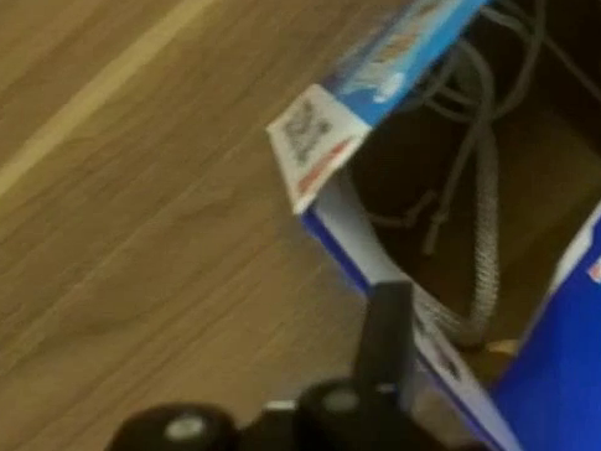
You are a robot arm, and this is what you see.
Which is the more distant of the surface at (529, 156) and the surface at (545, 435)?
The surface at (529, 156).
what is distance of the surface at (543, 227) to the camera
Approx. 57.1 centimeters.
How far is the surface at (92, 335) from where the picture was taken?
Approx. 57.7 centimeters.
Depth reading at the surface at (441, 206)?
Approx. 56.3 centimeters.
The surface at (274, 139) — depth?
Approx. 51.2 centimeters.
